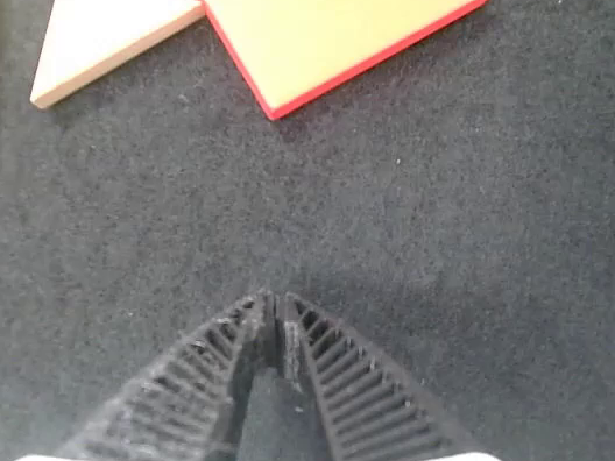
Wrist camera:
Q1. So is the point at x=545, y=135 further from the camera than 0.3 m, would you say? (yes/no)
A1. no

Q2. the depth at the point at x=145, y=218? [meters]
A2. 0.139 m

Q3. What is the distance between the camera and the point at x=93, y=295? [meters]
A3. 0.136 m

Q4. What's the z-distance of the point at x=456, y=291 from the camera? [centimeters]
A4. 14.4 cm

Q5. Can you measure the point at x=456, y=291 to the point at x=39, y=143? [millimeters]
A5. 117 mm

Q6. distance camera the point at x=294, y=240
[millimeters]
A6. 141 mm

